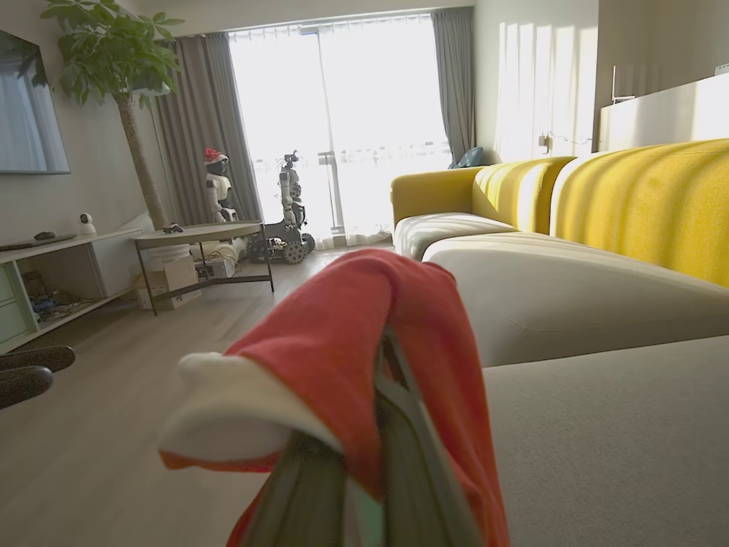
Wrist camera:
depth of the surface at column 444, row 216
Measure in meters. Approximately 2.41 m.
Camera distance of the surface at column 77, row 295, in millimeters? I'd say 1968 mm.
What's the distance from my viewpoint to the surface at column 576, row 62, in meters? It's roughly 1.94 m from the lens.
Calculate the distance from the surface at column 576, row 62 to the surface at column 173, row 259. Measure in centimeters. About 251 cm apart.
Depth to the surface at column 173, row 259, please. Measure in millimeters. 2294 mm.
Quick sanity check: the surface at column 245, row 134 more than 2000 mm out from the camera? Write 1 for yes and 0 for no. 1
